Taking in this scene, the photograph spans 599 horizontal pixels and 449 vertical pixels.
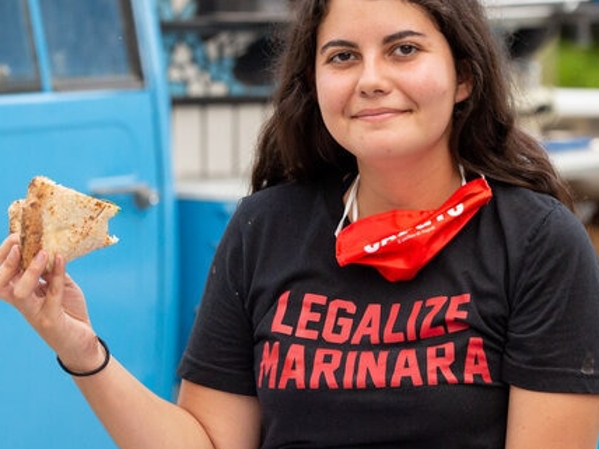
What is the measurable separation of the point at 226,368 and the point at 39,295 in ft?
1.32

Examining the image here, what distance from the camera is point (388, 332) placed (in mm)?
2660

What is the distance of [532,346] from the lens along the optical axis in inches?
103

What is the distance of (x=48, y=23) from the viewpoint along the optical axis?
4160 millimetres

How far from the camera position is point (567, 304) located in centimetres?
263

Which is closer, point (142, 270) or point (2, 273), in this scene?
point (2, 273)

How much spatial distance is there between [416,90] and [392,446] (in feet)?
1.72

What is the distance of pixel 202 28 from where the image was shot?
4.87 metres

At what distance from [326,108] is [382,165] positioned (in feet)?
0.40

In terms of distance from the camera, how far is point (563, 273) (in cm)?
266

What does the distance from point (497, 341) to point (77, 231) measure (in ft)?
2.05

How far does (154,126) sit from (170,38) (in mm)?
688

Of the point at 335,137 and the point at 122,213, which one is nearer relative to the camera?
the point at 335,137

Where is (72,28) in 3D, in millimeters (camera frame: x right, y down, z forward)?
(-525, -452, 4211)

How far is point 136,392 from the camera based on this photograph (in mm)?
2723

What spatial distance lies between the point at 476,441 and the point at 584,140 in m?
2.74

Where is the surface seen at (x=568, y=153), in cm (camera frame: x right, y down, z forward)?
(74, -20, 502)

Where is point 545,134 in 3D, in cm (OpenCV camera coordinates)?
(72, -26, 533)

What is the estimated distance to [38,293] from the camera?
8.40 ft

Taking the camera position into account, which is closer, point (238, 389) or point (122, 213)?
point (238, 389)

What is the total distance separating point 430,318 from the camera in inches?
104
